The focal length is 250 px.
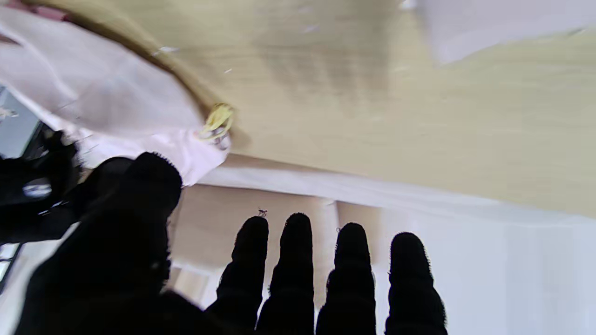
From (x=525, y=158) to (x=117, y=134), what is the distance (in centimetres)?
50.8

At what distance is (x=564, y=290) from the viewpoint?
0.372 meters

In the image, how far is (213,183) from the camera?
65.3 cm

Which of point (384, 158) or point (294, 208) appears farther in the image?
point (294, 208)

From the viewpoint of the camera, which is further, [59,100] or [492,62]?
[59,100]

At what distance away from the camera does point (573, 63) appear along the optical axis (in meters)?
0.170

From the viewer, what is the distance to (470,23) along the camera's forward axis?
164 millimetres

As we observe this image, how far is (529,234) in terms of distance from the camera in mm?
409

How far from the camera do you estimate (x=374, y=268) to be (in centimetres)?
45.9

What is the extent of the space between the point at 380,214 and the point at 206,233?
390 mm

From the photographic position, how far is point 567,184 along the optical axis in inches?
13.38

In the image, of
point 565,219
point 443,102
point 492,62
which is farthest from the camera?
point 565,219

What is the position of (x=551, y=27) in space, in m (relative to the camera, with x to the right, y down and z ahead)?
(0.162, -0.089, 0.152)

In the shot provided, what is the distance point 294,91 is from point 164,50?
0.162 meters

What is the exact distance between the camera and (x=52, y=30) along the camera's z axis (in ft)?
0.792

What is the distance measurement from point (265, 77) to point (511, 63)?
223 mm

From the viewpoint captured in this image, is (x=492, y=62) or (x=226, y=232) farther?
(x=226, y=232)

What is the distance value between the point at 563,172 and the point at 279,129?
0.385 meters

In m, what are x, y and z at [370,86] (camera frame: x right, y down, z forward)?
(0.083, -0.086, 0.257)

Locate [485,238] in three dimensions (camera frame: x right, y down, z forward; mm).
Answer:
(332, 113, 425)

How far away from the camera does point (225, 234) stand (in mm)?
581

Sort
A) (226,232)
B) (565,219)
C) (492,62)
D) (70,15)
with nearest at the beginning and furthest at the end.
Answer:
(492,62) → (70,15) → (565,219) → (226,232)

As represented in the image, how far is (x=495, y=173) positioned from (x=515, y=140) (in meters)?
0.105
